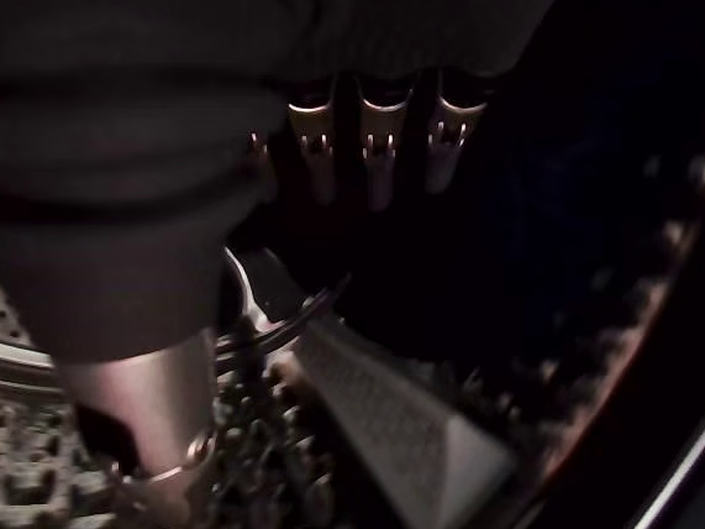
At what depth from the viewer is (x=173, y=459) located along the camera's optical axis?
0.072 meters

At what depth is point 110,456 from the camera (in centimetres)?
6.9

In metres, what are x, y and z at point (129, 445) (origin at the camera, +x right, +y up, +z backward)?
(-0.042, -0.034, -0.068)

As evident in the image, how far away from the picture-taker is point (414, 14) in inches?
2.75

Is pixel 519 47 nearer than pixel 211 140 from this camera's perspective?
No

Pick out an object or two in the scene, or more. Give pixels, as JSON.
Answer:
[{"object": "drum", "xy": [395, 439]}]

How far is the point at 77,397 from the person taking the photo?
6.5cm

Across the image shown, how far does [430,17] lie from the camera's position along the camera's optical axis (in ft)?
0.230

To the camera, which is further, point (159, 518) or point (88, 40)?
point (159, 518)

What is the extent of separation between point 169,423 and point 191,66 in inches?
2.35

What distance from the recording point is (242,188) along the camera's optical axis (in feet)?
0.205

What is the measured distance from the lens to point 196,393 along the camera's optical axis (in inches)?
2.84

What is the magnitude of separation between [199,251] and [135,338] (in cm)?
1.8

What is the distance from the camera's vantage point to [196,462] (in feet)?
0.250

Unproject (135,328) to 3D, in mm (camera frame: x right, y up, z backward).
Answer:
(-35, -10, -60)

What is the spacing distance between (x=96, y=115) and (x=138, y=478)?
6.6cm

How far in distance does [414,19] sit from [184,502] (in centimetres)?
10.2
